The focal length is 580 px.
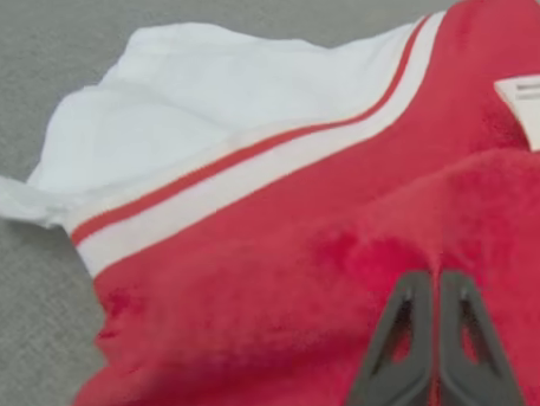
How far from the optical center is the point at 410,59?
21.7 centimetres

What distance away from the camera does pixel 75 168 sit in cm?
20.3

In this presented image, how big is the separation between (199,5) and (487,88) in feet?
0.506

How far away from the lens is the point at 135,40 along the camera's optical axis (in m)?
0.259

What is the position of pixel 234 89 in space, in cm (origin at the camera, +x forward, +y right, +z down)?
(22.7, -1.2, -4.1)

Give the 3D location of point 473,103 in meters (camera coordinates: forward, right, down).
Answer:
(0.189, 0.067, -0.034)

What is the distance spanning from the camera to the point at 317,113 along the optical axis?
0.210 metres

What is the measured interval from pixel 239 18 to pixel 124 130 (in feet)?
0.325

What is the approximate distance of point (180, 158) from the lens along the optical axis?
0.644 feet

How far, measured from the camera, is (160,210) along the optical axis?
0.575 feet

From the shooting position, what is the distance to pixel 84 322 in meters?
0.161

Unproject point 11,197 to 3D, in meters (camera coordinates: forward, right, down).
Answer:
(0.185, -0.069, -0.001)

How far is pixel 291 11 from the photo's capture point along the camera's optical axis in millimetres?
285

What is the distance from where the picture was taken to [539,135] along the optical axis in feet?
0.552
